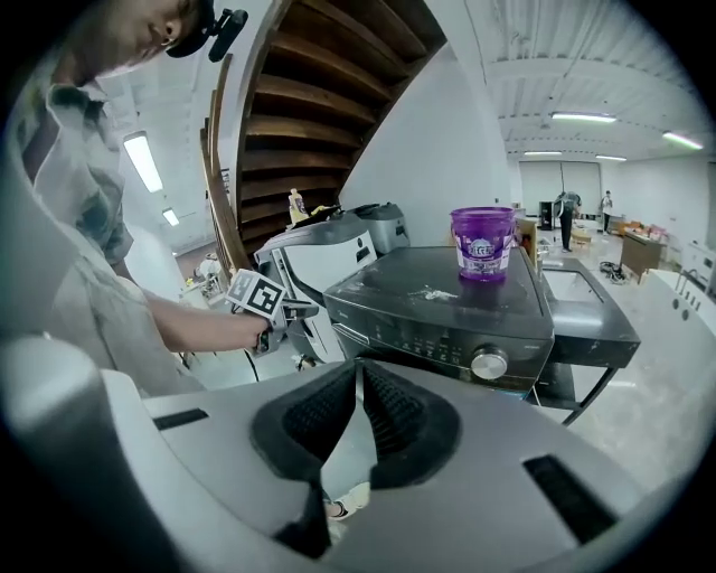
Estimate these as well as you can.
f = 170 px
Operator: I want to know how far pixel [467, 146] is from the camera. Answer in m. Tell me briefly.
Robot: Around 1.08m.
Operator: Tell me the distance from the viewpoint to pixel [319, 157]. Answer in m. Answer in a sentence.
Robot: I'd estimate 1.48m.
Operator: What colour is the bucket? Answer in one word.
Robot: Purple
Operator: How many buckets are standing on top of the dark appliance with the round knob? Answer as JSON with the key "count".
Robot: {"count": 1}
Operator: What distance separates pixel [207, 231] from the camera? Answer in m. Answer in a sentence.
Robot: Its depth is about 3.39m.
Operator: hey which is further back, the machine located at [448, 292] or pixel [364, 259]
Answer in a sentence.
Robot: I think pixel [364, 259].
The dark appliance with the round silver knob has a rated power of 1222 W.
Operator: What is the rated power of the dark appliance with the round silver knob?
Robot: Its rated power is 1222 W.
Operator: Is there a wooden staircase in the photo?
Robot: Yes, there is.
